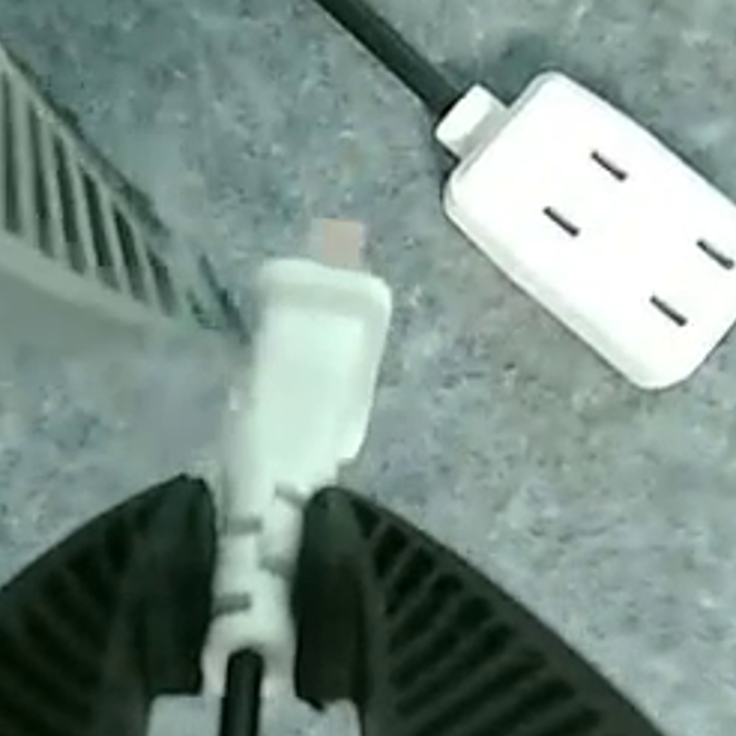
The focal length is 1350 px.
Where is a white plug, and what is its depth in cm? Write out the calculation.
Position in the image: (572, 198)
Endpoints: (459, 104), (730, 331)
Apparent size = √((730 - 459)² + (331 - 104)²) = 354 px
Actual size ≈ 5.8 cm
Distance = focal length · actual size / apparent size = 1350 · 5.8 / 354 = 22.1 cm
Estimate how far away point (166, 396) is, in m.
0.224
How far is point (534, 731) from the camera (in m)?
0.095
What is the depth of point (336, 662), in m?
0.116
